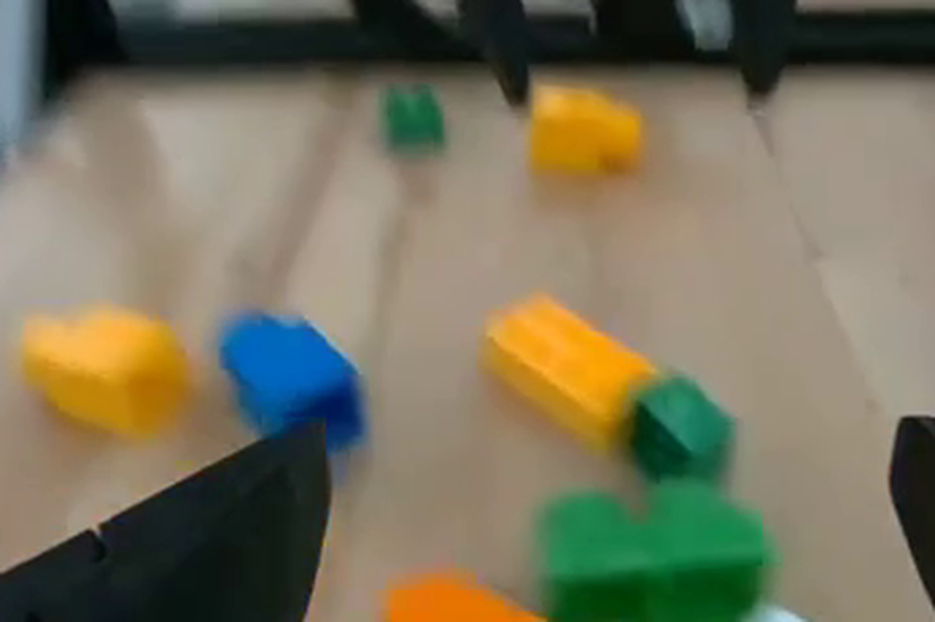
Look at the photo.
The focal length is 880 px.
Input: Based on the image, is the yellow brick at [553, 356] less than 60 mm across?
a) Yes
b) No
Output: a) Yes
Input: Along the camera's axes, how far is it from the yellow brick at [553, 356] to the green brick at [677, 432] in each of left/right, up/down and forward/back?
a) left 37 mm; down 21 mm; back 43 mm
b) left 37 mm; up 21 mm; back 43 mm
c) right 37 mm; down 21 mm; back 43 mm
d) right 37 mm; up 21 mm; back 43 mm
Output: c) right 37 mm; down 21 mm; back 43 mm
